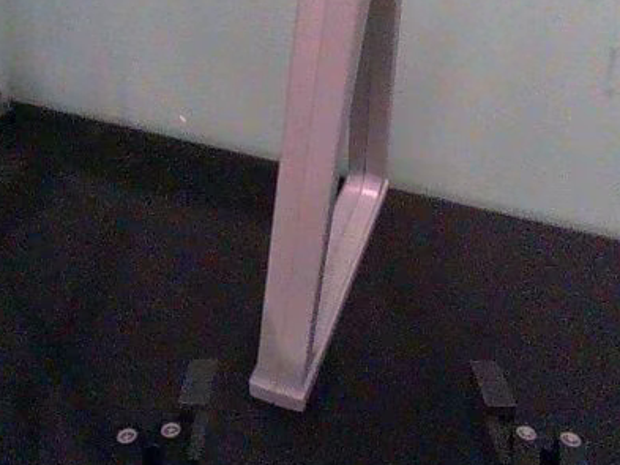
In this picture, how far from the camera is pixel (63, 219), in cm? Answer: 36.2 centimetres
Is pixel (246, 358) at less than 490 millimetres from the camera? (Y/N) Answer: Y
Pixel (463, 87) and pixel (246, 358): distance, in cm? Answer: 19.1 centimetres
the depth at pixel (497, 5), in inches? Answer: 12.5 inches
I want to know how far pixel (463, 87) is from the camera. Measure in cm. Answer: 35.0 centimetres
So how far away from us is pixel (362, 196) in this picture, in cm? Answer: 36.7 centimetres
